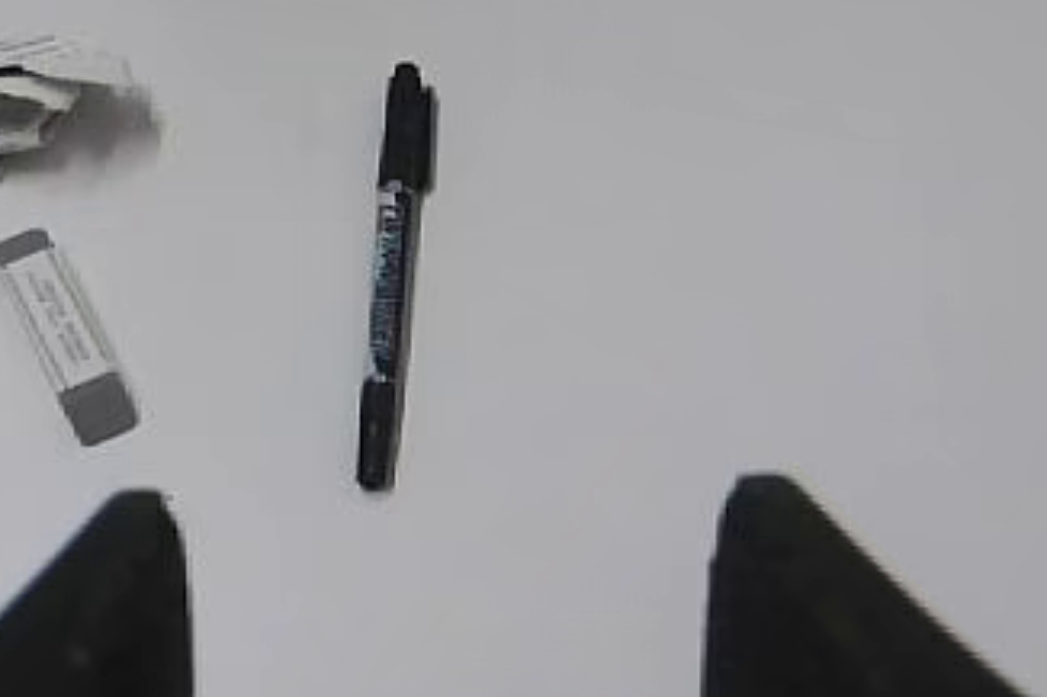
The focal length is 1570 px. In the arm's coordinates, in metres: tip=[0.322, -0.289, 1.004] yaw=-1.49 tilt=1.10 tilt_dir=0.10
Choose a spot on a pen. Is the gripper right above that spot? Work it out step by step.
Pen: at (390, 268)
Going straight down, the gripper lands: below the picture
Offset right in the picture: about -0.021 m
Offset up in the picture: about 0.201 m
Picture right, in the arm's axes = (cos(yaw), sin(yaw)) = (cos(-1.49), sin(-1.49)) = (0.081, -0.997)
Picture up, in the arm's axes = (-sin(yaw), cos(yaw)) = (0.997, 0.081)
Move = offset right * picture right + offset up * picture up = -0.021 * (0.081, -0.997) + 0.201 * (0.997, 0.081) = (0.199, 0.037) m
Target = tip + move = (0.322, -0.289) + (0.199, 0.037) = (0.521, -0.252) m
Length of the move = sqrt(0.199^2 + 0.037^2) = 0.202 m
Lined up (within 0.02 m)? 0.202 >= 0.02, so no
